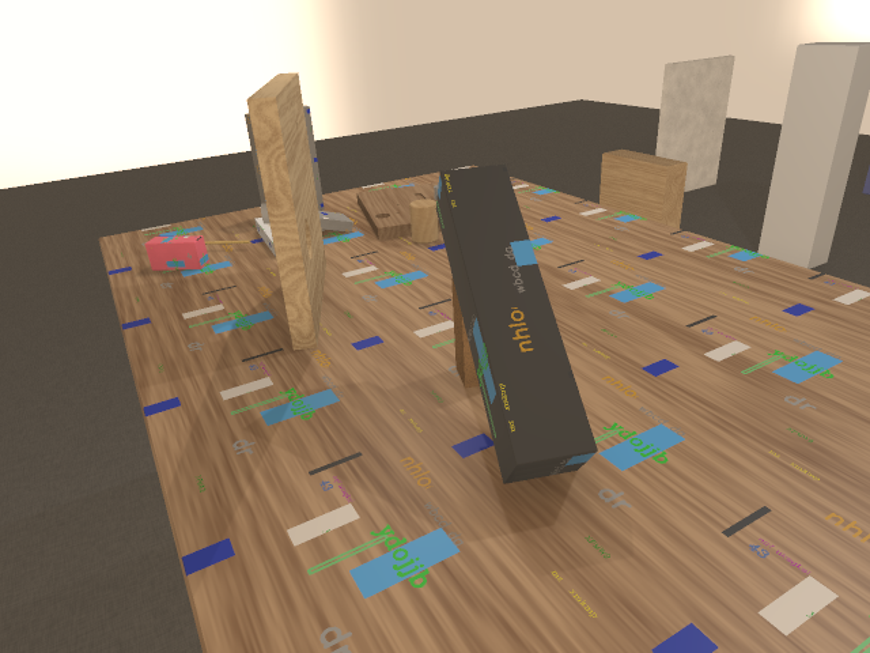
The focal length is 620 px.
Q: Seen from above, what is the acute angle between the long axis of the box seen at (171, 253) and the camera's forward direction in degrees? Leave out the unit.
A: 83
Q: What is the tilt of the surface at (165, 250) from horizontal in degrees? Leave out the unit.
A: 89
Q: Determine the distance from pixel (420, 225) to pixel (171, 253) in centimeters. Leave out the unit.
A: 30
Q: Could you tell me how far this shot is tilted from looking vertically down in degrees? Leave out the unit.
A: 63
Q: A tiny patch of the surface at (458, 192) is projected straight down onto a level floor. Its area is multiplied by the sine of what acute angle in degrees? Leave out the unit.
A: 54
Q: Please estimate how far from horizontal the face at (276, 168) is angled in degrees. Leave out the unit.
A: 90
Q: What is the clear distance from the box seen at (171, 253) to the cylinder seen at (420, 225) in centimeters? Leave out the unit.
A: 25
